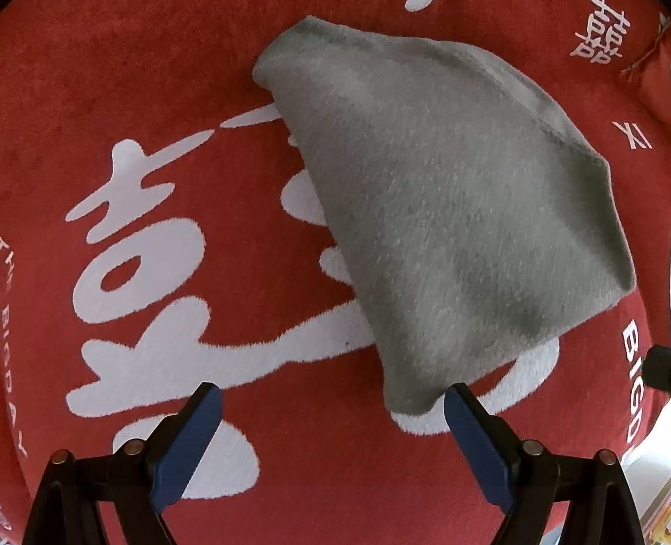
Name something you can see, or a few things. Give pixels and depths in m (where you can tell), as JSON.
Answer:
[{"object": "red printed cloth", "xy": [90, 96]}, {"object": "folded grey garment", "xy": [445, 216], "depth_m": 0.132}]

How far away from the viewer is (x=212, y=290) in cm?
17.8

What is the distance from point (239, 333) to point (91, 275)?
16.4cm

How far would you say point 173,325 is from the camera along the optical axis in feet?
0.56

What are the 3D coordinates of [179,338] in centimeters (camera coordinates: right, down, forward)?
(-10.1, 4.1, 16.9)

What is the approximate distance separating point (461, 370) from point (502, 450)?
57mm

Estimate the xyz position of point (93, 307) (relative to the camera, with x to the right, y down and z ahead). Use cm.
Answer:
(-20.3, 2.4, 18.5)

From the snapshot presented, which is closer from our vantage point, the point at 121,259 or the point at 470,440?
the point at 470,440

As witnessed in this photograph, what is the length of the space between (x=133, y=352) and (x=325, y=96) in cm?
21.5

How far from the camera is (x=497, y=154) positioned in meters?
0.14

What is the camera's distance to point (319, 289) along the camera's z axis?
0.568ft

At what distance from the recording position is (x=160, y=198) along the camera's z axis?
20.9 centimetres

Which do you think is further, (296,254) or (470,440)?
(296,254)

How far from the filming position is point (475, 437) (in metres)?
0.08

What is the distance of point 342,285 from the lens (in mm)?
173

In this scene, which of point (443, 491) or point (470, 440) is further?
point (443, 491)

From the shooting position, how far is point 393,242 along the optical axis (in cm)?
13.0

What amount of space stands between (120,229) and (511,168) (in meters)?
0.29
